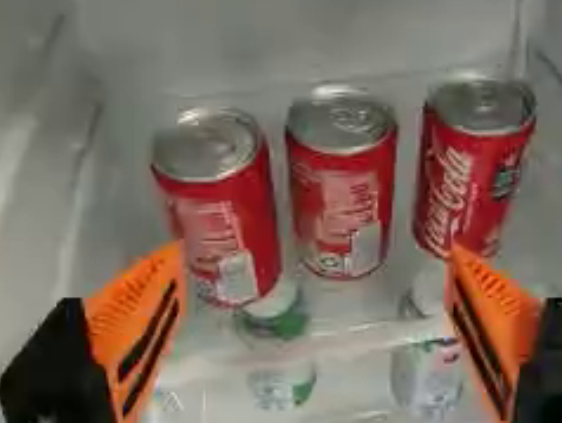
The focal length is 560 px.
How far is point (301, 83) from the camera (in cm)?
50.5
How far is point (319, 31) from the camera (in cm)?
47.7
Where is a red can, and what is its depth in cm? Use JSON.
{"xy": [211, 159], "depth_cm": 26.8}
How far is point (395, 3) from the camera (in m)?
0.471
